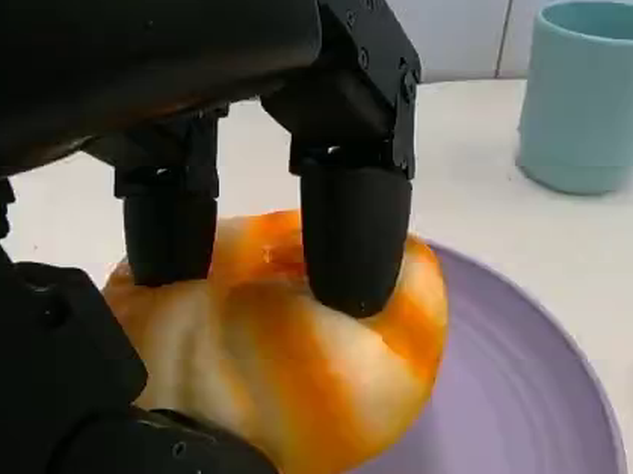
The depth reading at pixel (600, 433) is 20.0 centimeters.
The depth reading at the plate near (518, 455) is 21.4 centimeters.
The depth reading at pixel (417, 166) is 38.7 centimeters.
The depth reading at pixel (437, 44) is 47.2 centimeters.
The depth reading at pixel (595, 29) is 34.9 centimeters.
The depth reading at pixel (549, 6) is 33.4 centimeters.
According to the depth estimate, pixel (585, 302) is 28.6 centimeters from the camera.
